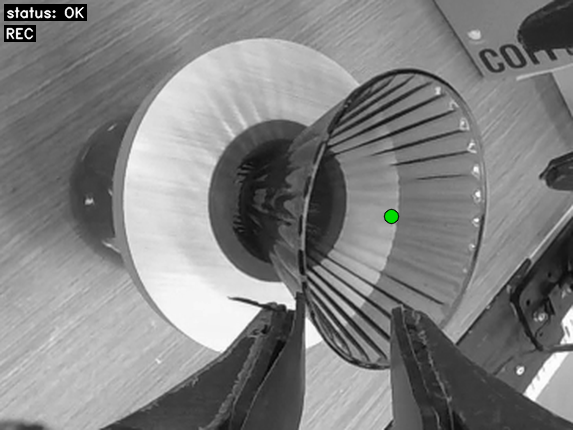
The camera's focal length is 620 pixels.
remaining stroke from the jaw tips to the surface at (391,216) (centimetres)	7.8
